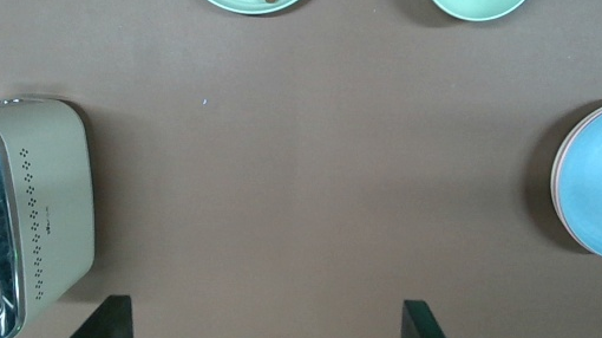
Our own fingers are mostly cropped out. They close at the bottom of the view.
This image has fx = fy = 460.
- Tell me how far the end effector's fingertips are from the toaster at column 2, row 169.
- Approximately 0.391 m.
